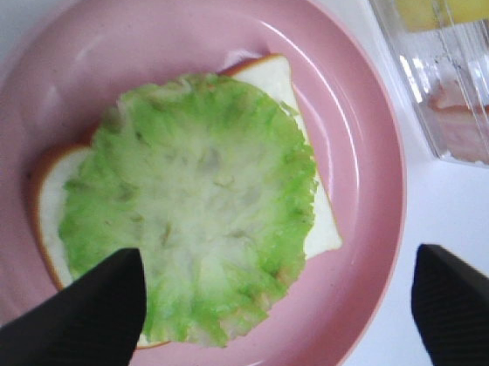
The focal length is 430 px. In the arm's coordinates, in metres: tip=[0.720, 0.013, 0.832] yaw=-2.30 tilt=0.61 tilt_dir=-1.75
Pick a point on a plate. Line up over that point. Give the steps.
Plate: pixel (134, 30)
Spot straight below the gripper: (184, 227)
Gap right in the picture ≈ -0.016 m
Gap up in the picture ≈ 0.084 m
Picture right, in the arm's axes = (cos(yaw), sin(yaw)) = (cos(-2.30), sin(-2.30)) = (-0.666, -0.746)
Picture up, in the arm's axes = (-sin(yaw), cos(yaw)) = (0.746, -0.666)
Move = gap right × picture right + gap up × picture up = -0.016 × (-0.666, -0.746) + 0.084 × (0.746, -0.666) = (0.073, -0.044) m
New position = tip + move = (0.720, 0.013) + (0.073, -0.044) = (0.793, -0.031) m
Distance to move = √(0.073² + (-0.044)²) = 0.085 m
Lined up to begin with (within 0.02 m)? 0.085 ≥ 0.02, so no
